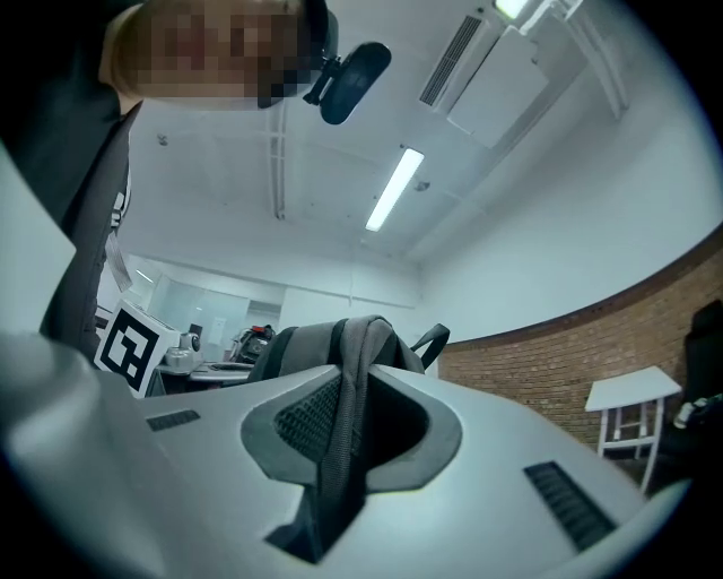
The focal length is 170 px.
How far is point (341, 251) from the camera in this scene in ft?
10.20

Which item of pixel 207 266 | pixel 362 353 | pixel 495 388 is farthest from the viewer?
pixel 207 266

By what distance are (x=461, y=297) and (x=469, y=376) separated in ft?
3.83

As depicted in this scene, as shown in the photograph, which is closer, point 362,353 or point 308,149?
point 362,353

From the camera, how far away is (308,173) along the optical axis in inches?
85.38

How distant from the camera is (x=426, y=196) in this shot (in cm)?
219.0

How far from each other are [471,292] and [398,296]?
130.3 centimetres

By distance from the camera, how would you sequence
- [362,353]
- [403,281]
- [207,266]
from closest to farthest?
[362,353] → [207,266] → [403,281]

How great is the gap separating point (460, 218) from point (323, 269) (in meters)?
2.37

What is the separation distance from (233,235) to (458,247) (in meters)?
3.86

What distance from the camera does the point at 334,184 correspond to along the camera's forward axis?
2.34 m

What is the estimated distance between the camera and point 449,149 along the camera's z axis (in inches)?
62.34

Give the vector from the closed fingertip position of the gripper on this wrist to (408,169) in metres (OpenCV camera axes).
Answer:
(0.530, -1.233, 1.398)

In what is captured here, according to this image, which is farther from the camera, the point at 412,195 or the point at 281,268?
the point at 281,268

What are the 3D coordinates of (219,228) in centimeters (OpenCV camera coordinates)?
(-247.1, -100.8, 250.4)

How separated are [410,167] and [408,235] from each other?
1577 millimetres

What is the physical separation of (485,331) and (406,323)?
1375 millimetres

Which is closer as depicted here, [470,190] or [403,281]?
[470,190]

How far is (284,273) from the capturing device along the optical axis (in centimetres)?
263.7

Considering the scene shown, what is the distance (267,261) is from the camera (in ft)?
8.56

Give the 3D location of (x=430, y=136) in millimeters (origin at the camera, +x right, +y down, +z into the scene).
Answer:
(849, -1707, 1498)

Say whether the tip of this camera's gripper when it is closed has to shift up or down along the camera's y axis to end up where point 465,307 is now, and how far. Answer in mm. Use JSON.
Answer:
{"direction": "down", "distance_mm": 272}

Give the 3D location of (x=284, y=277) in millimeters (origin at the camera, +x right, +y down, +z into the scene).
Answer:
(-1169, -118, 2611)

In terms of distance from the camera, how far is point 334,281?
286.8 centimetres

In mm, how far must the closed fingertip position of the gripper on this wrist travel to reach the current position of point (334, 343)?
18

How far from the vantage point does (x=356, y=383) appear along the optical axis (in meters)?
0.10

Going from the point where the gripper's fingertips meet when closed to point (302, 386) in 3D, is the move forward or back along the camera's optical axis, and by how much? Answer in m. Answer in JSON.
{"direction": "back", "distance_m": 0.029}
